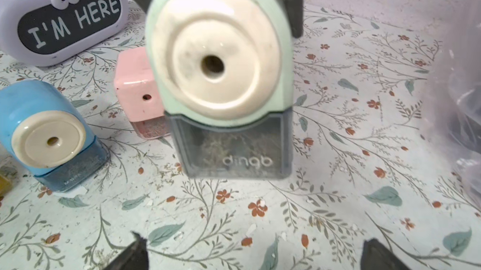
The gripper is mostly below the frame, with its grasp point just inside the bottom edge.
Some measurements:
Which way, and how far, should the hand shift sideways to be centered on the sharpener located at column 42, row 131 in metres? Digits only. Positive means right.
-0.175
Robot, how far forward along the tool axis is the sharpener located at column 42, row 131 from your fingertips in metres? Digits only.
0.107
